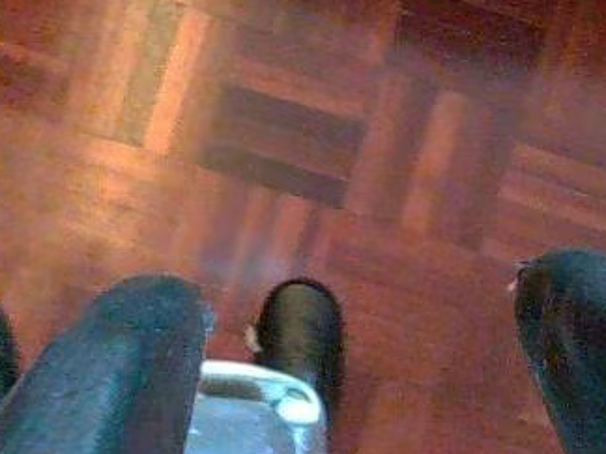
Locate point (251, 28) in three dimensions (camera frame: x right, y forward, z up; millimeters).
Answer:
(-45, 665, 174)

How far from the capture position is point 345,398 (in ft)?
2.199

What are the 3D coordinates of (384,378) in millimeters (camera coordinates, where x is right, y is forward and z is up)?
(74, 670, -139)

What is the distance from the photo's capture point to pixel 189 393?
0.092 metres

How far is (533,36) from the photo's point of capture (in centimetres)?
65.4

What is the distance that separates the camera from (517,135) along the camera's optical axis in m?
0.662

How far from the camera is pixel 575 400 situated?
84 millimetres

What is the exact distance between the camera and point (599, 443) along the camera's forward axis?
7.8 cm

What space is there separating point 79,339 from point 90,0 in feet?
2.141

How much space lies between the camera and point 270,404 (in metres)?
0.287

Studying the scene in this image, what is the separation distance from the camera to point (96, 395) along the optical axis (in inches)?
2.62

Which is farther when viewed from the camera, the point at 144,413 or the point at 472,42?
the point at 472,42

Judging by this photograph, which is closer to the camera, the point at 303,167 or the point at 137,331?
the point at 137,331

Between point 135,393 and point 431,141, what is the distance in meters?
0.617

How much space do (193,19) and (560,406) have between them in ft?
2.057

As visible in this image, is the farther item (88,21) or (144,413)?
(88,21)

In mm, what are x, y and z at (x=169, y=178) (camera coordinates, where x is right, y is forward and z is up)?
(-118, 671, 42)

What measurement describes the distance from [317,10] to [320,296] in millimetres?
253

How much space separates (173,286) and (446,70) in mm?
603

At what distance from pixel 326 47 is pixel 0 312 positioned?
14.36 inches

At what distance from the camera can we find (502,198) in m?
0.663
